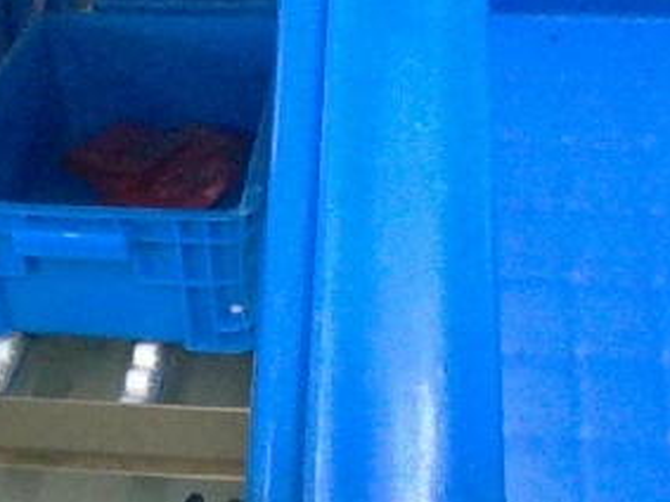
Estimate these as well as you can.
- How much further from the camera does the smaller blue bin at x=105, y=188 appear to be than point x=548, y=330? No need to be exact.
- about 80 centimetres
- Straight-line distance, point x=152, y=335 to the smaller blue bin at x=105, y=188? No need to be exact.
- about 24 centimetres
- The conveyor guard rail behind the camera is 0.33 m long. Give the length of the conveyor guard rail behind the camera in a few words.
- 0.33 m
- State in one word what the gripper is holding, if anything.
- Nothing
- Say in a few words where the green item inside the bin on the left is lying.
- The item there is red, not green.
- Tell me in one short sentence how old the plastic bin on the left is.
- I can't tell the bin's age from the photo.
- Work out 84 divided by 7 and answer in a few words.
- It is 12
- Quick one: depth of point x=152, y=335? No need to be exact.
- about 88 centimetres
